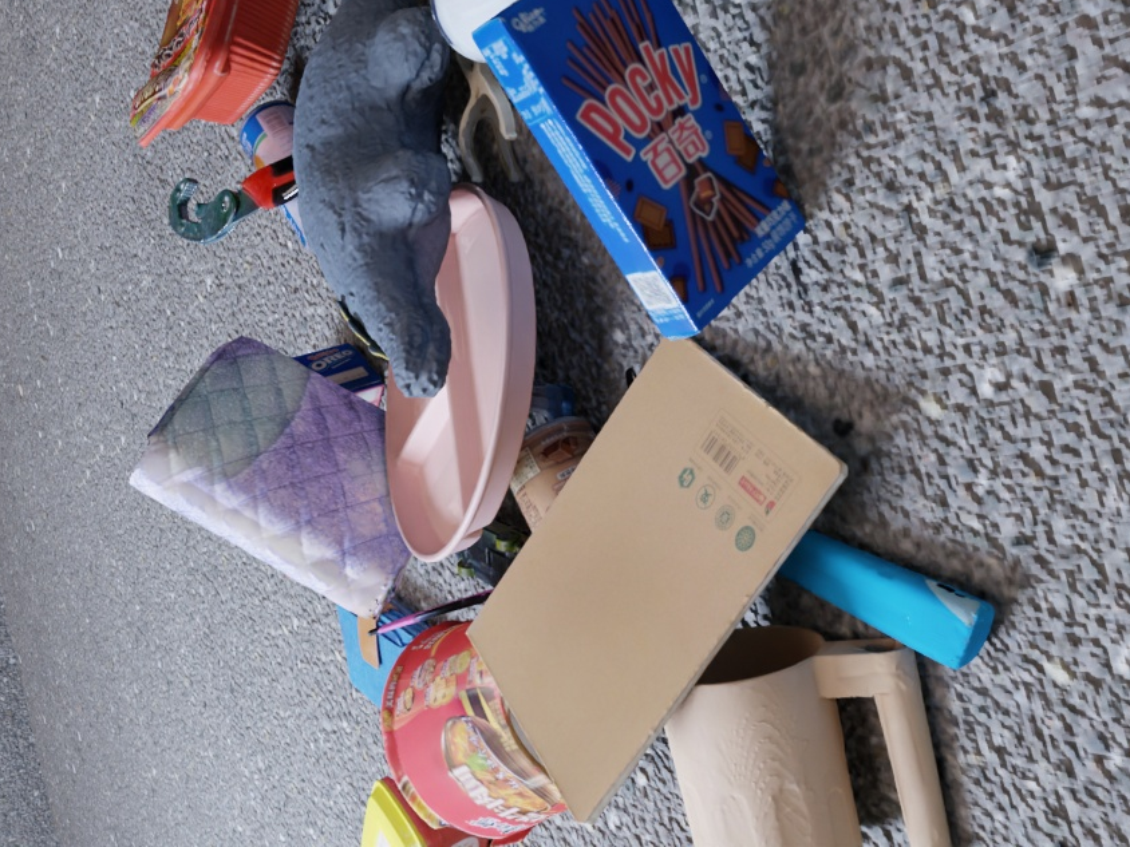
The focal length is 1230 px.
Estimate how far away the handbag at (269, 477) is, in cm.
84.9
